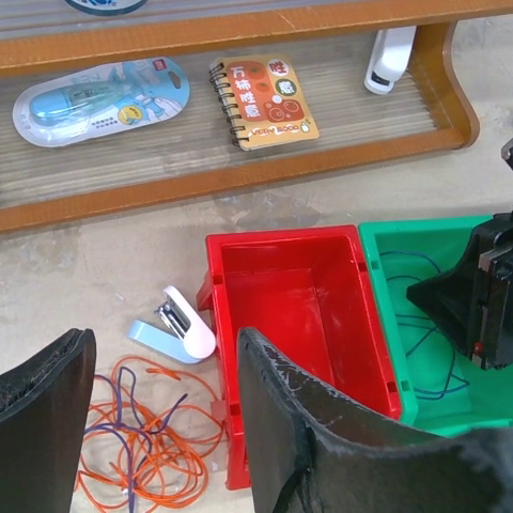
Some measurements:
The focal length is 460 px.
(1) Q: lateral offset of the green bin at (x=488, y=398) from the end effector's fingertips. Tell me briefly.
Solution: 26.0 cm right, roughly.
(2) Teleop check — nudging the hand 5 cm forward, would it still be short of the green bin? True or false?
Solution: true
(3) The notebook sits on which side of the fingers, left or right? Tell me briefly.
Solution: Right, I think.
(4) how much further forward from the gripper tips to the notebook
Tell me briefly.
Solution: Around 35.1 cm forward.
